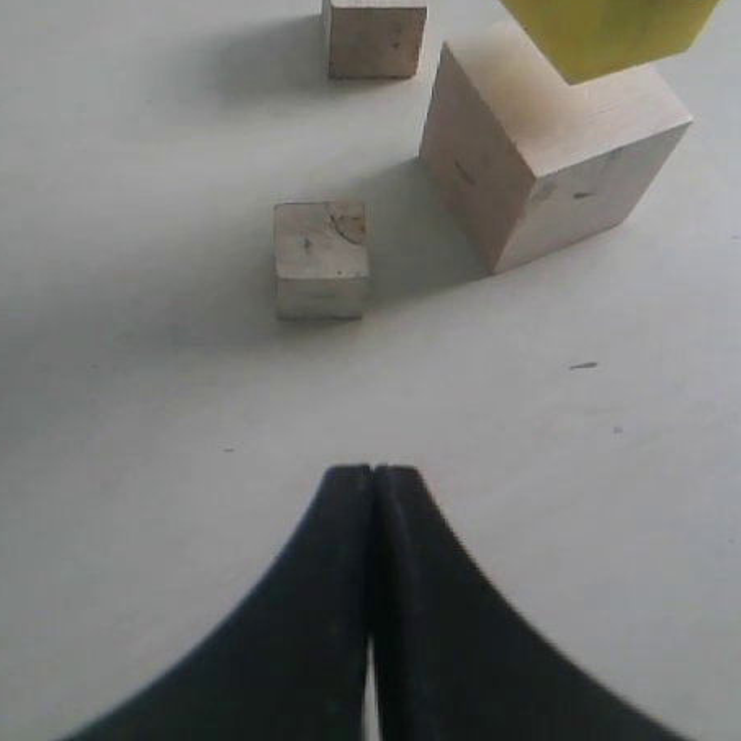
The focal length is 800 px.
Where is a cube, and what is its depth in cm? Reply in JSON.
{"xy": [543, 161], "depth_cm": 32.3}
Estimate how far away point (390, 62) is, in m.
0.433
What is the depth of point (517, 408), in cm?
36.0
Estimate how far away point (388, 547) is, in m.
0.093
